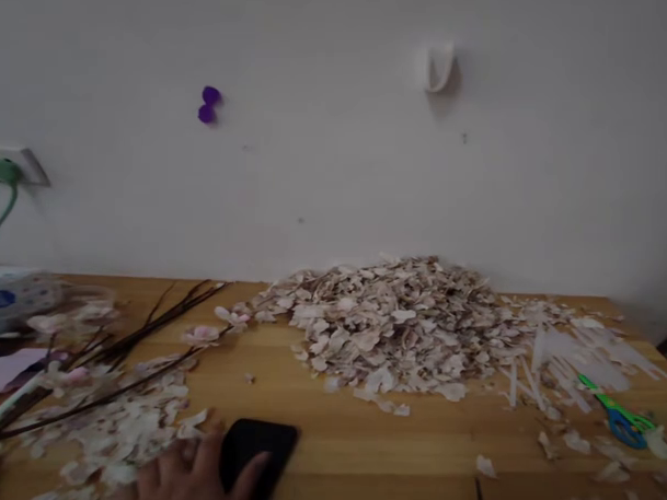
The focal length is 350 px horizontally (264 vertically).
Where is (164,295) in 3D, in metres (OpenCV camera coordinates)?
(-0.303, 0.116, 0.703)

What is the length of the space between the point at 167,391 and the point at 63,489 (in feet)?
0.468

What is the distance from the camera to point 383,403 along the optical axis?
450mm

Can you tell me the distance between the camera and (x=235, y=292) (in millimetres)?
713

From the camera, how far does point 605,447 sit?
364mm

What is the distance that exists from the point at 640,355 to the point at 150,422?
74.2 cm

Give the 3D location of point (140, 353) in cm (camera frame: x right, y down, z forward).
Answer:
(-28.3, 21.0, 57.3)

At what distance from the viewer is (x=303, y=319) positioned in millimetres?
577

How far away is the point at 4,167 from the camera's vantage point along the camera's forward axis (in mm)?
618

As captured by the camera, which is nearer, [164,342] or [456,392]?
[456,392]

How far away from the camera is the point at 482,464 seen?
14.24 inches

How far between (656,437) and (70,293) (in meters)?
0.921

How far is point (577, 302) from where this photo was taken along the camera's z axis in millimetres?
638

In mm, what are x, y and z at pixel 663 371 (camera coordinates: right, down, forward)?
(535, 263, 463)

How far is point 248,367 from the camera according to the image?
0.531m

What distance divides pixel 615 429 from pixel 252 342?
55.0 centimetres

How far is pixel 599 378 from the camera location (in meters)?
0.461

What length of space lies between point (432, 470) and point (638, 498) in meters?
0.233

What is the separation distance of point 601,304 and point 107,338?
2.985 ft
